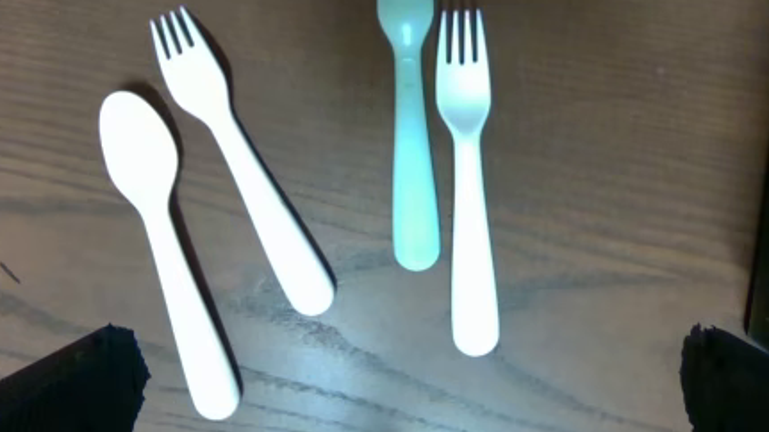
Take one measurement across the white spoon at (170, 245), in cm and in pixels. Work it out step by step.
Real size ≈ 16.2 cm
Endpoints: (119, 91), (227, 416)
Apparent size = √((227 − 119)² + (416 − 91)²) = 342 px
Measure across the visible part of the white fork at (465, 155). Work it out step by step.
Real size ≈ 15.0 cm
Endpoints: (461, 41), (473, 355)
Apparent size = √((473 − 461)² + (355 − 41)²) = 314 px
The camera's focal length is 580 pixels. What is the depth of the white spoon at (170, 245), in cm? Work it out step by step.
Depth = focal length × real size / apparent size = 580 × 16.2 / 342 = 27.5 cm
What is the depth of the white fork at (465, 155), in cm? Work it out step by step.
Depth = focal length × real size / apparent size = 580 × 15.0 / 314 = 27.7 cm
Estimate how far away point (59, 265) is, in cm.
27.8
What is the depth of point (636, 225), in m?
0.280
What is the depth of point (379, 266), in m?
0.279
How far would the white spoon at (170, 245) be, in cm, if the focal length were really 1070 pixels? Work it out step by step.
Depth = focal length × real size / apparent size = 1070 × 16.2 / 342 = 50.7 cm
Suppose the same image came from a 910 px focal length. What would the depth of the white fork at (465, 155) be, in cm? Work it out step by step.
Depth = focal length × real size / apparent size = 910 × 15.0 / 314 = 43.5 cm
